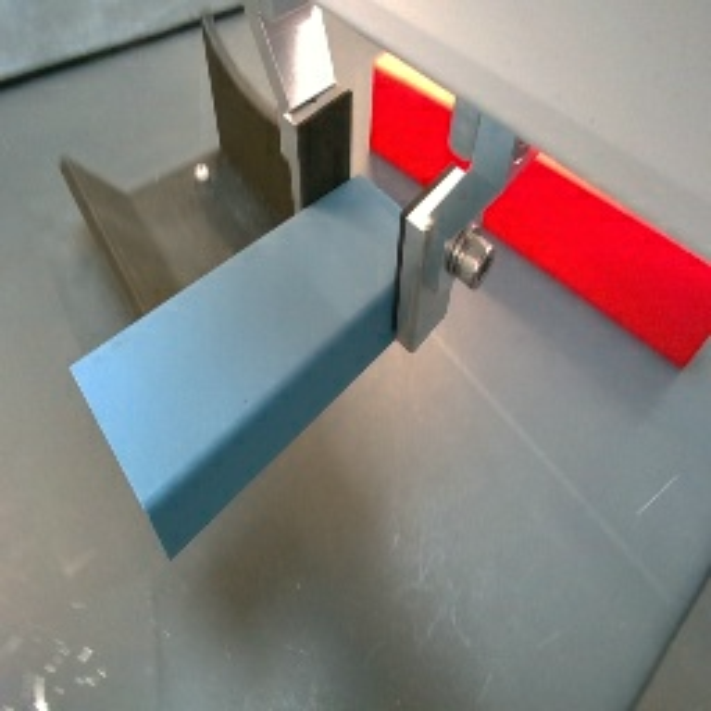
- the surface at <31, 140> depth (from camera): 31.9 centimetres.
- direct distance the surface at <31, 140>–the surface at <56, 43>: 9.1 centimetres.
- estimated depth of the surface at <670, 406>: 22.3 centimetres.
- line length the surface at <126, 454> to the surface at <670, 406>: 25.1 centimetres.
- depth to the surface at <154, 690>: 15.6 centimetres.
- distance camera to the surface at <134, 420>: 10.6 centimetres.
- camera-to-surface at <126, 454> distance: 10.2 centimetres.
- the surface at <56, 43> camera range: 36.4 centimetres.
